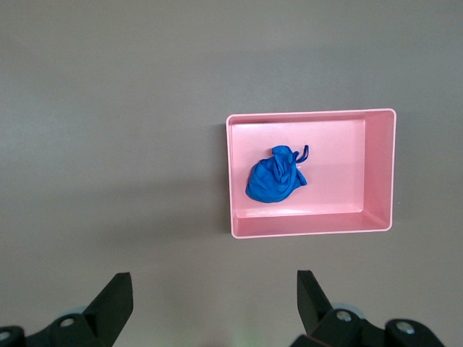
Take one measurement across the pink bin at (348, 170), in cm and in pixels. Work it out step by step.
Actual size ≈ 33.3 cm
Edge pixels: (230, 176), (393, 170)
Size in the image = sqrt((393 - 230)^2 + (176 - 170)^2) = 163 px
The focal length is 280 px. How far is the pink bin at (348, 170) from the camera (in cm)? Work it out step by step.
Depth = focal length * actual size / size in the image = 280 * 33.3 / 163 = 57.2 cm
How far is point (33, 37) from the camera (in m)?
0.584
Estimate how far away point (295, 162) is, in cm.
60.2
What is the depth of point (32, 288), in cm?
67.0
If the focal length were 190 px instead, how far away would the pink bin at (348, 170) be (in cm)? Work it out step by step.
Depth = focal length * actual size / size in the image = 190 * 33.3 / 163 = 38.8 cm
